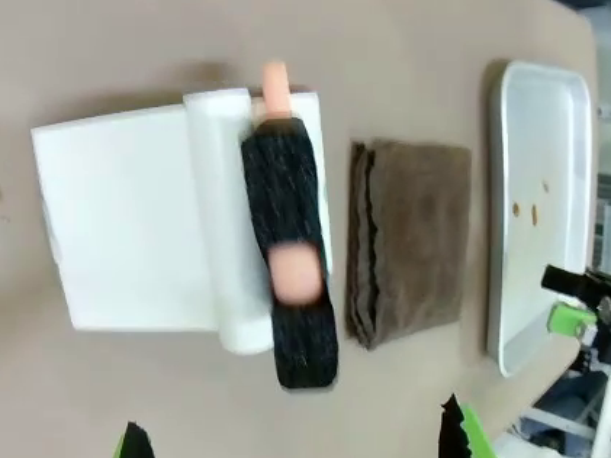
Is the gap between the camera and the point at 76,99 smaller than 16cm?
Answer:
Nope
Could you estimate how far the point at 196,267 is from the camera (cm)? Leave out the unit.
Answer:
22.8
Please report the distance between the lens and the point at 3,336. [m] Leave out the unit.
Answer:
0.227
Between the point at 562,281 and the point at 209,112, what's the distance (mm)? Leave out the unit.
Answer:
381
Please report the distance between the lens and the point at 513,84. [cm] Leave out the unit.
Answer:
54.8
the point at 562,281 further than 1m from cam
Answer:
Nope
